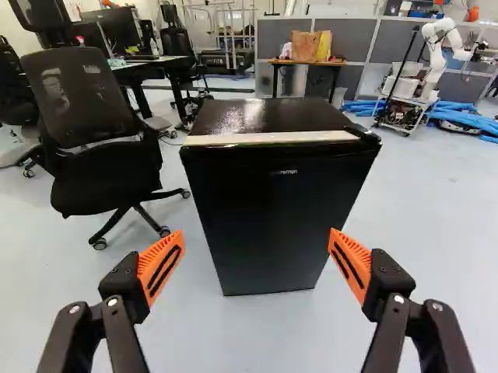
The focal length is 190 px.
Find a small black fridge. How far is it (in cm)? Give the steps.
Location: (268, 210)
Edges: (194, 198), (357, 195)
Apparent size = sqrt((357 - 194)**2 + (198 - 195)**2) = 163 px
Actual size ~ 44.6 cm
Depth = focal length * actual size / apparent size = 190 * 44.6 / 163 = 52.0 cm
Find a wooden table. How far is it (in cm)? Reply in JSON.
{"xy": [305, 63], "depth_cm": 236.2}
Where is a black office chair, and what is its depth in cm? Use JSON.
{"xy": [89, 140], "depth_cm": 91.1}
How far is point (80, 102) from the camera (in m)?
0.809
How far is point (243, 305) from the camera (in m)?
0.870
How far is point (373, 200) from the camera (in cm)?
140.9
